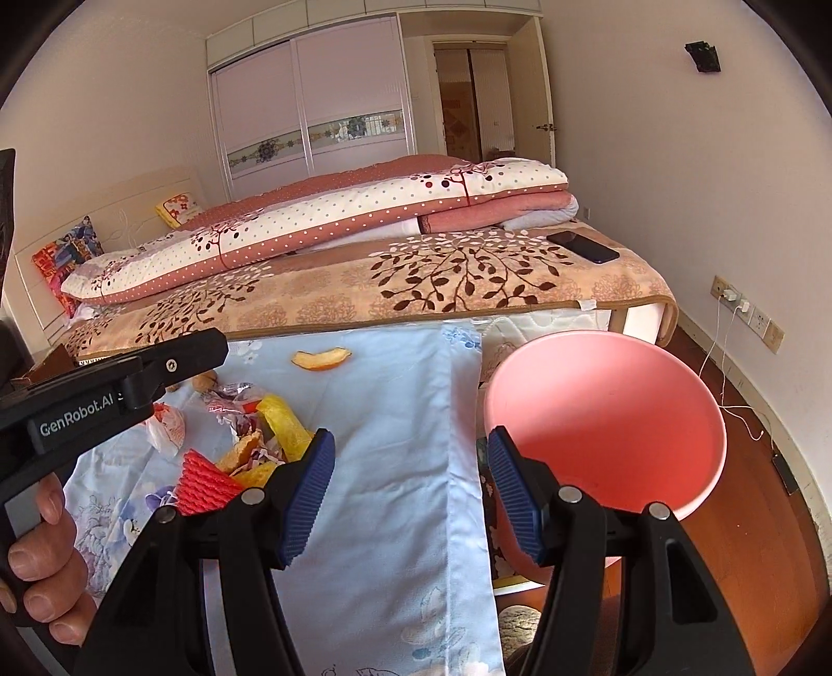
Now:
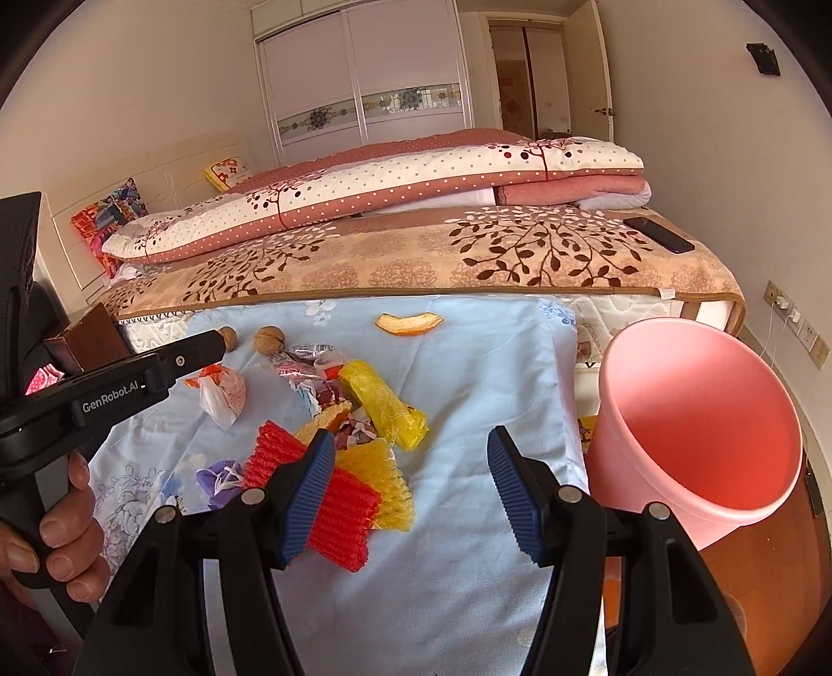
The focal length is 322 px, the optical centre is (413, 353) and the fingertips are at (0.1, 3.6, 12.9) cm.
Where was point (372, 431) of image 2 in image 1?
[277, 456]
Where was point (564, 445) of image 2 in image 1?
[448, 462]
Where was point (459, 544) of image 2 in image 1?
[352, 552]
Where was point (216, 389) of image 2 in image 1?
[159, 426]
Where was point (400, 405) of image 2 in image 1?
[303, 433]
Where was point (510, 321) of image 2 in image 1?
[412, 350]
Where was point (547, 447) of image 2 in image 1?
[432, 465]
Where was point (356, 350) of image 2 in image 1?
[275, 386]
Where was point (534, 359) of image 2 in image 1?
[429, 384]
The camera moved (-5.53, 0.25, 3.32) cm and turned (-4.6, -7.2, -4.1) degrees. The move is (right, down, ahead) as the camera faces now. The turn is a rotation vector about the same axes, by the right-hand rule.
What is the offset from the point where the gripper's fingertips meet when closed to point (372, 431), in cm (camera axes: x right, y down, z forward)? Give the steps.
Match in image 1: (277, 456)
Lens distortion: too large to triangulate
Depth by eye ≈ 20.6 cm
Right of the camera = (x - centre x) * depth / focal length = (372 - 413) * 20.6 / 322 = -2.6 cm
Down from the camera = (y - centre y) * depth / focal length = (431 - 353) * 20.6 / 322 = 5.0 cm
From the fingertips = (right, down, depth) - fingertips = (-2.6, 5.0, 20.6) - (0.1, 3.6, 12.9) = (-2.7, 1.4, 7.7) cm
Between the fingers? no
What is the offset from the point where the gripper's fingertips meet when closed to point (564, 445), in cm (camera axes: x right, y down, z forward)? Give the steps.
Match in image 1: (448, 462)
Lens distortion: too large to triangulate
Depth by eye ≈ 20.0 cm
Right of the camera ≈ 10.6 cm
Down from the camera ≈ 6.4 cm
From the fingertips = (right, down, depth) - fingertips = (10.6, 6.4, 20.0) - (0.1, 3.6, 12.9) = (10.5, 2.8, 7.1) cm
Between the fingers? no
